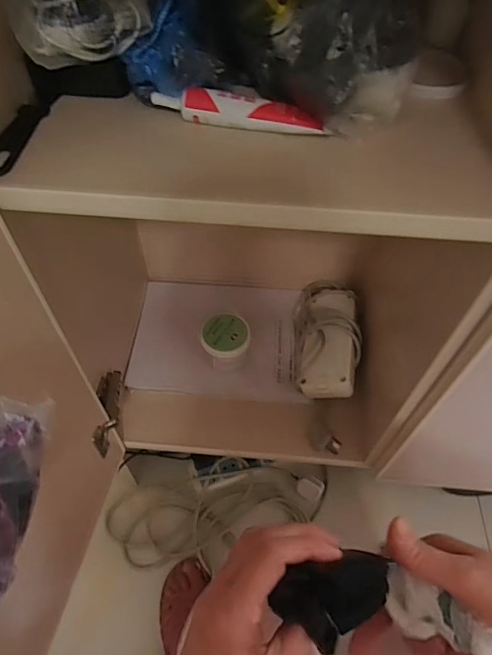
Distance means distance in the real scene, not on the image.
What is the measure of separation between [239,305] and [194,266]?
0.342ft

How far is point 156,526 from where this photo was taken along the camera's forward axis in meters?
0.786

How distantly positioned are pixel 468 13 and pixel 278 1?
20.7 cm

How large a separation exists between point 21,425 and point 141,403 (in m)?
0.456

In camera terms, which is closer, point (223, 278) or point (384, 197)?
point (384, 197)

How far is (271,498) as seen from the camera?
826 mm

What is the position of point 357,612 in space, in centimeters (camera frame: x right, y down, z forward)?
(6.4, 16.3, 25.5)

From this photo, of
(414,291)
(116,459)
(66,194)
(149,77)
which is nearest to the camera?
(66,194)

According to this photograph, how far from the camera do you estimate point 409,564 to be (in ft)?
0.884

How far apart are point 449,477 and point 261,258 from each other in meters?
0.536

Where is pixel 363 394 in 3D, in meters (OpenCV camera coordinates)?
(0.184, 0.105, 0.699)

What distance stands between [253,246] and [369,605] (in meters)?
0.602

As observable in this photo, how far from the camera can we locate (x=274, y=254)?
2.548ft

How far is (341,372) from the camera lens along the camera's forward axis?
0.649m

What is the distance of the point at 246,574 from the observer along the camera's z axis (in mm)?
241

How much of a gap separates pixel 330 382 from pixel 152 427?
291mm

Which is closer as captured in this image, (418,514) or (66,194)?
(66,194)

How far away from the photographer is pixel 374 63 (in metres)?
0.315

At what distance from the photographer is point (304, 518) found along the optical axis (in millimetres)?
816

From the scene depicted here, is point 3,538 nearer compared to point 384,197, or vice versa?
point 3,538

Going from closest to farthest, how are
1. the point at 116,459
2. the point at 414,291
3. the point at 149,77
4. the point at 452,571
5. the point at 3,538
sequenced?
the point at 3,538 → the point at 452,571 → the point at 149,77 → the point at 116,459 → the point at 414,291

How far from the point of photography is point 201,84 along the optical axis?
34.4 cm

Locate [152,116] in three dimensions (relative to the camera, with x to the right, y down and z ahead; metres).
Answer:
(-0.076, -0.172, 0.363)
